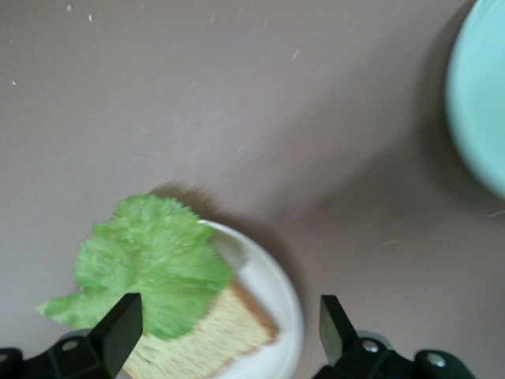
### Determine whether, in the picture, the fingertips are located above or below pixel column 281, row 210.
The fingertips appear below pixel column 281, row 210 in the picture.

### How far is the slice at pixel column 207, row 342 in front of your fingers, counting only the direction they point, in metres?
The slice at pixel column 207, row 342: 0.105 metres.

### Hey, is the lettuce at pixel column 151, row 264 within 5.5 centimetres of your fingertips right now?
No.

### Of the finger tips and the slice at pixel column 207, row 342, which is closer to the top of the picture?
The finger tips are closer to the top edge than the slice at pixel column 207, row 342.

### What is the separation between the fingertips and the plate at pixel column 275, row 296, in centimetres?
11.6 centimetres.

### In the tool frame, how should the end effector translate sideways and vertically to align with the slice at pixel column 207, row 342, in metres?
Go 0.032 metres left and 0.092 metres down.

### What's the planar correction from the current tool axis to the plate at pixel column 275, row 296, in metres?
It's 0.031 metres right and 0.046 metres down.

